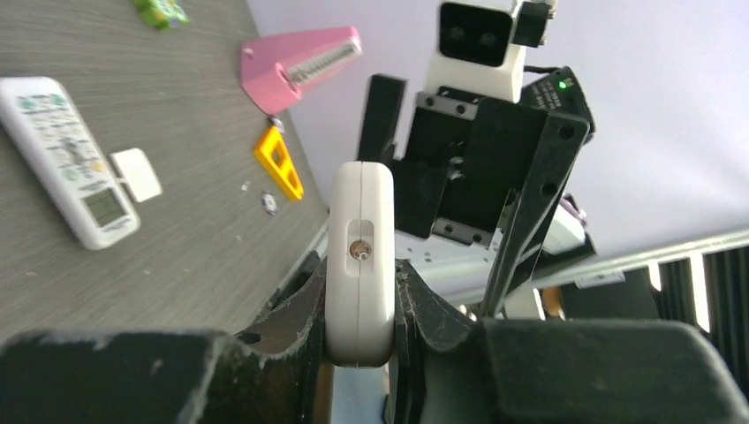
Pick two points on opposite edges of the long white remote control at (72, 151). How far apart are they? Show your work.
Real size ≈ 5.0 cm
Edges: (37, 174), (93, 138)
Size in pixels = √((93 − 37)² + (174 − 138)²) = 67 px
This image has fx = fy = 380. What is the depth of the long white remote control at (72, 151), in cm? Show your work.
Depth = focal length × real size / size in pixels = 380 × 5.0 / 67 = 28.4 cm
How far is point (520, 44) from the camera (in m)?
0.21
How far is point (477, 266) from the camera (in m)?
0.90
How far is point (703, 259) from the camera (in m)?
3.23
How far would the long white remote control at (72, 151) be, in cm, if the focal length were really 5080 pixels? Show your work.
Depth = focal length × real size / size in pixels = 5080 × 5.0 / 67 = 379.1 cm
